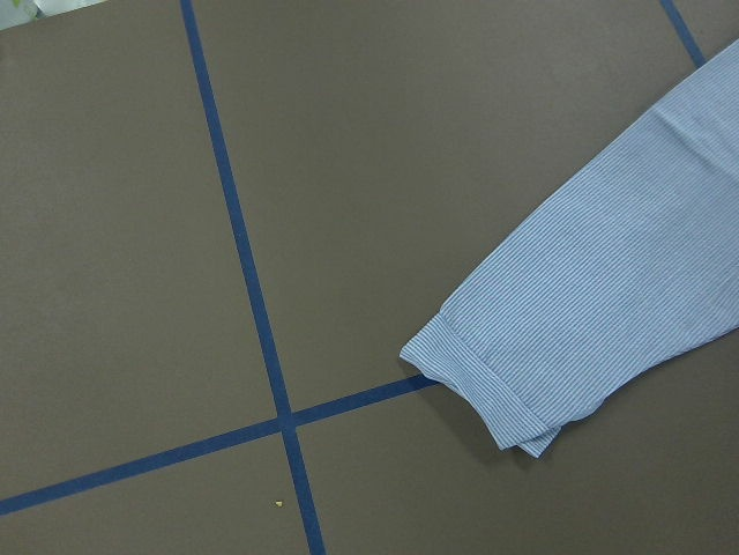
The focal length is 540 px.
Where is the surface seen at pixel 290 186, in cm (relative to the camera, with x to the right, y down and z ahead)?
(-6.3, -7.4, 42.6)

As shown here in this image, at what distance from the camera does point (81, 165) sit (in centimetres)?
43.7

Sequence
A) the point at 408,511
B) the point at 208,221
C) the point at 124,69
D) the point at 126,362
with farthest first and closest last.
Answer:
1. the point at 124,69
2. the point at 208,221
3. the point at 126,362
4. the point at 408,511

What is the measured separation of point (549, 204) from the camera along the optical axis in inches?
16.26

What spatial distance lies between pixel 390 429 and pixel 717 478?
0.222 meters

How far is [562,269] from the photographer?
39.8 cm

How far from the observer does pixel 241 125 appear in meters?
0.442

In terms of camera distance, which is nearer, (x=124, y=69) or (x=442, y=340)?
(x=442, y=340)

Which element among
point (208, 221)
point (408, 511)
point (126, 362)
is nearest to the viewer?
point (408, 511)

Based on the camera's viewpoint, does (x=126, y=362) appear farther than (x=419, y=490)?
Yes

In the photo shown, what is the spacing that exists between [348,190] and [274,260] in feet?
0.264

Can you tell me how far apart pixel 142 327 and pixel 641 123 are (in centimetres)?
41.9

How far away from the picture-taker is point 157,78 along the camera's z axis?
45.7cm

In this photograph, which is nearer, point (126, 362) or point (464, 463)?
point (464, 463)

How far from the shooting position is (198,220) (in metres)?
0.421

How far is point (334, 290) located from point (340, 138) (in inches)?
5.03

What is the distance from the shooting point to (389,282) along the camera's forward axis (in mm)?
403

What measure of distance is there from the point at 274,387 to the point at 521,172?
0.251 meters

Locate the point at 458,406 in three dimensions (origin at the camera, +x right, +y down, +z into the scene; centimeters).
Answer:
(6.3, 8.8, 37.9)

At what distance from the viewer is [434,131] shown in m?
0.435

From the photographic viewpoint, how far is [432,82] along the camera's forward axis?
17.60 inches

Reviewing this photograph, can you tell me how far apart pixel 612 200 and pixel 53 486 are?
0.457 meters

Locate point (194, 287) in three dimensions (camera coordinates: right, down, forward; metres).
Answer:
(-0.133, 0.005, 0.407)
